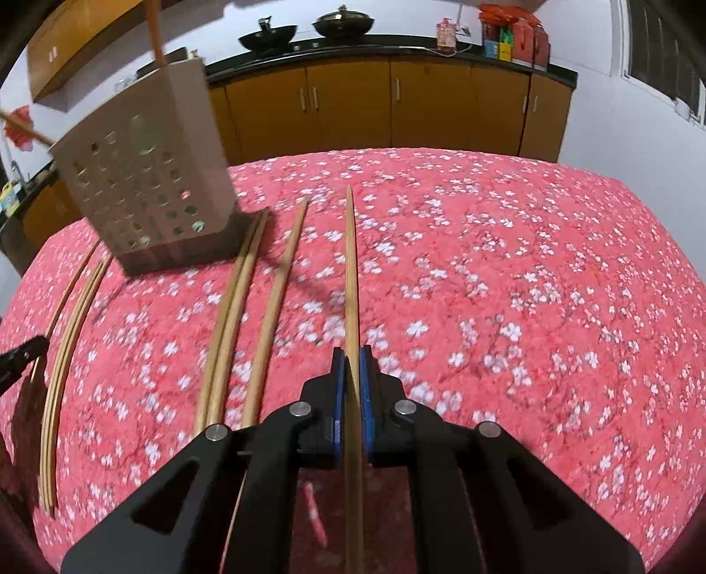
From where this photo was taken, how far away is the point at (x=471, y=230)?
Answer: 0.194 m
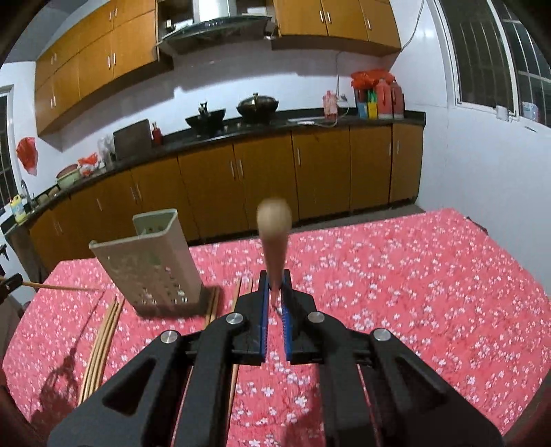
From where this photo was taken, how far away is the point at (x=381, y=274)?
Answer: 0.307 m
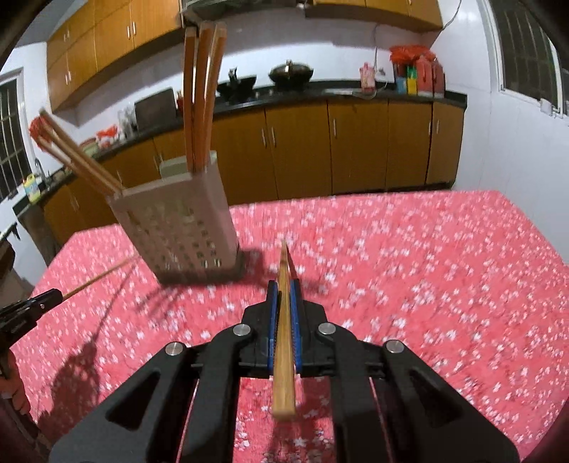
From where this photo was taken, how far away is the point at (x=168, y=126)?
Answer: 1.155 m
